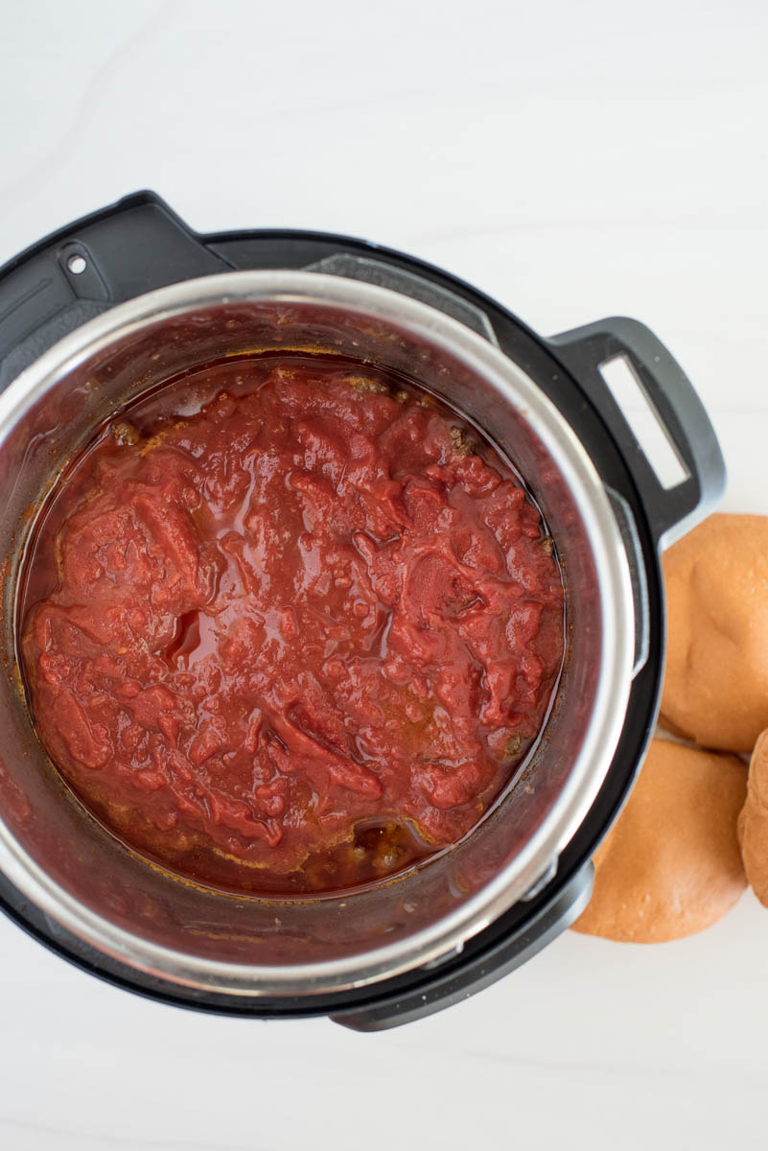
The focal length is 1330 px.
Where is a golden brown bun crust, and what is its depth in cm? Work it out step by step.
Location: (670, 850)
Opposite edges: (627, 942), (714, 755)
Size in the image = sqrt((714 - 627)**2 + (942 - 755)**2) = 206 px
Actual size ~ 9.5 cm
Distance from the camera = focal length * actual size / size in the image = 1330 * 9.5 / 206 = 61.3 cm
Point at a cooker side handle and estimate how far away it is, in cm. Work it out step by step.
Location: (479, 963)
Opposite edges: (353, 1030), (590, 894)
Size in the image = sqrt((590 - 353)**2 + (1030 - 894)**2) = 273 px
Actual size ~ 10.9 cm
Distance from the camera = focal length * actual size / size in the image = 1330 * 10.9 / 273 = 53.1 cm
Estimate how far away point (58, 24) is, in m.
0.629
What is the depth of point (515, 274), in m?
0.628
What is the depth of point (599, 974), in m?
0.645
